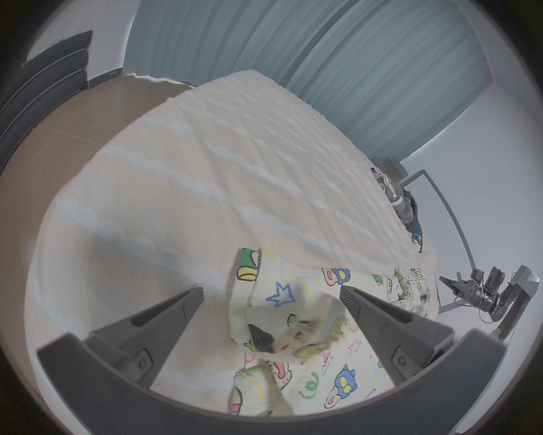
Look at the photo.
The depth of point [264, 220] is 16 cm.
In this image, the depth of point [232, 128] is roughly 23 cm.
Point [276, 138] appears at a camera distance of 29 cm.
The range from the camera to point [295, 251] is 16 cm.
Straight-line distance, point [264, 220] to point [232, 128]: 18 cm.
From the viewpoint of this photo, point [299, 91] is 103 cm away.
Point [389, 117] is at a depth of 106 cm.
